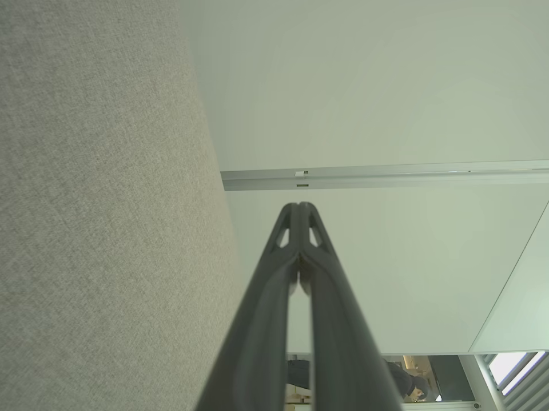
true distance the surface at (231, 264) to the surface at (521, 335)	133.7 centimetres
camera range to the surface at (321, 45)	57.4 centimetres
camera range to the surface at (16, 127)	14.2 centimetres
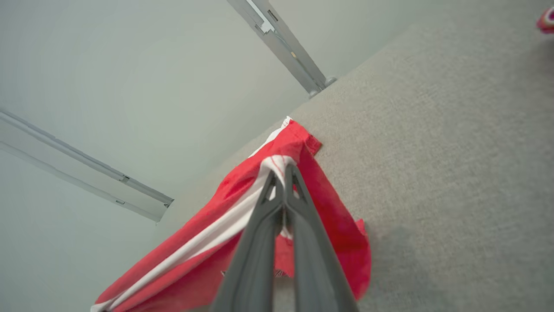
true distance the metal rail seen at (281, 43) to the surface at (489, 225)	62.0 centimetres
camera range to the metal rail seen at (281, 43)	61.5 centimetres
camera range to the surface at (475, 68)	19.2 centimetres
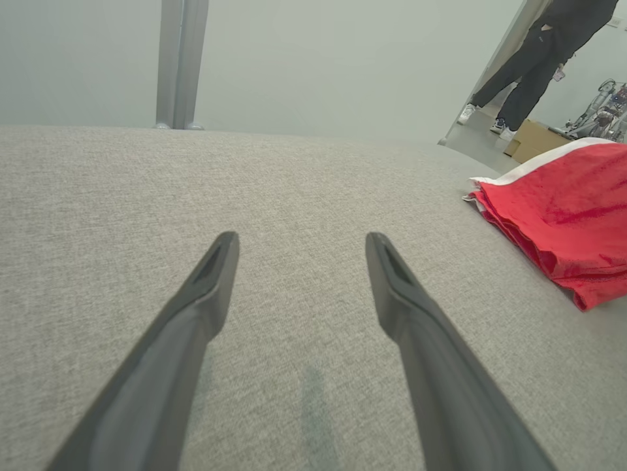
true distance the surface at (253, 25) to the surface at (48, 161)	49.0 centimetres
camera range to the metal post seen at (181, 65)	51.5 centimetres
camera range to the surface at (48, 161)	19.0 centimetres
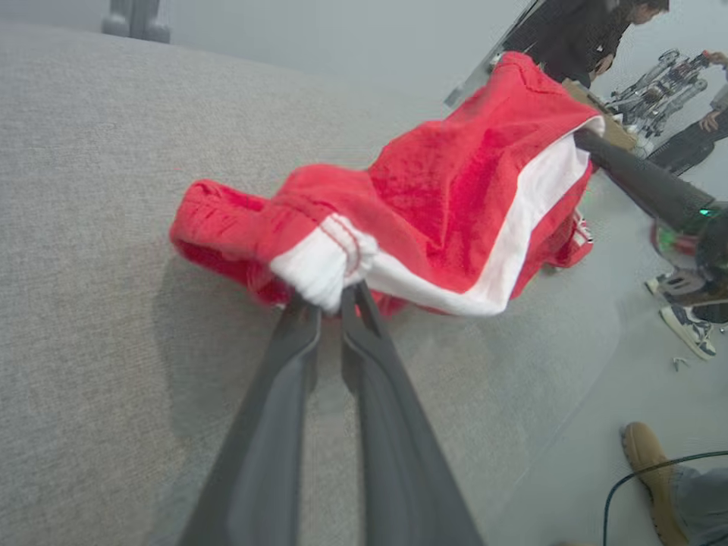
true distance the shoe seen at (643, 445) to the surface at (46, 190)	116.9 centimetres
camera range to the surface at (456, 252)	20.3 centimetres
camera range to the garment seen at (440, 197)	21.5 centimetres
